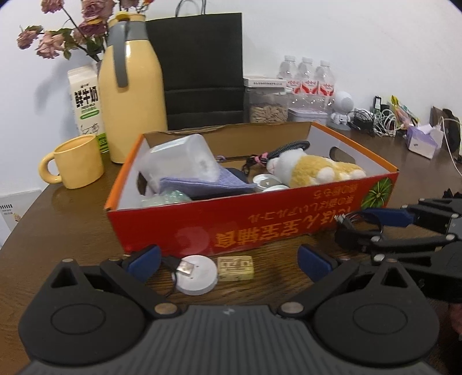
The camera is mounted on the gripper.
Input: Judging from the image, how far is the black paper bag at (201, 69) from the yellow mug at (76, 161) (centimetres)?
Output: 35.2 cm
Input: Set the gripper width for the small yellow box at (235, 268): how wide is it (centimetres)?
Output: 3.2 cm
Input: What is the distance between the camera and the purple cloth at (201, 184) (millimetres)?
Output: 202 mm
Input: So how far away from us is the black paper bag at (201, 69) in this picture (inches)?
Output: 18.1 in
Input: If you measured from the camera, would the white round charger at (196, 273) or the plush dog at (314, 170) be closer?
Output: the white round charger
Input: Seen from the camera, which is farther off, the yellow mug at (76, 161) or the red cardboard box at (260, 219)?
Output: the yellow mug
